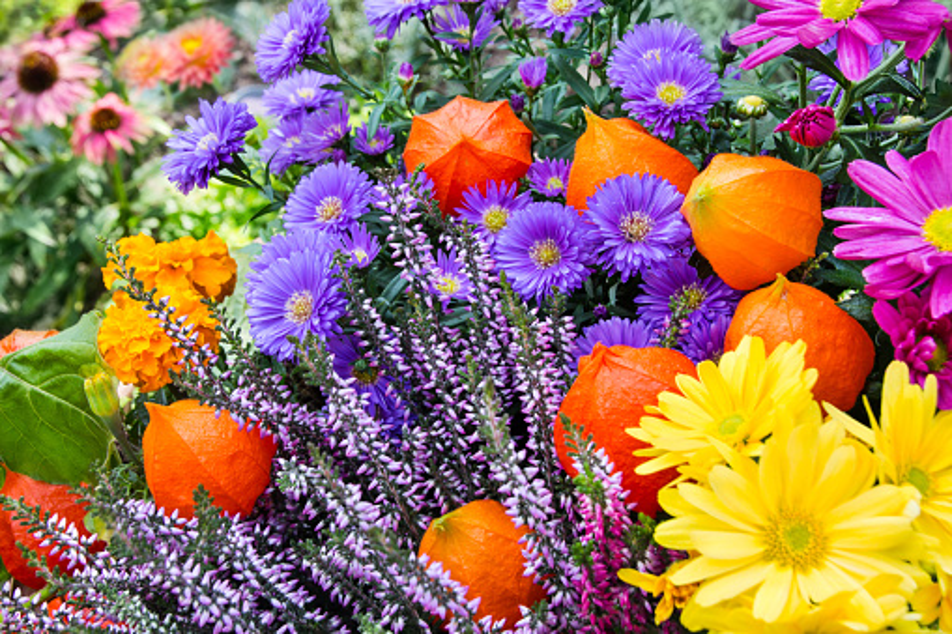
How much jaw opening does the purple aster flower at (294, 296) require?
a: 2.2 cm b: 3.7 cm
b
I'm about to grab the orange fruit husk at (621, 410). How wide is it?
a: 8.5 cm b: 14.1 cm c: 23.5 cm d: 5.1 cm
d
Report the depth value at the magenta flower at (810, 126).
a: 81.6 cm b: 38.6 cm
b
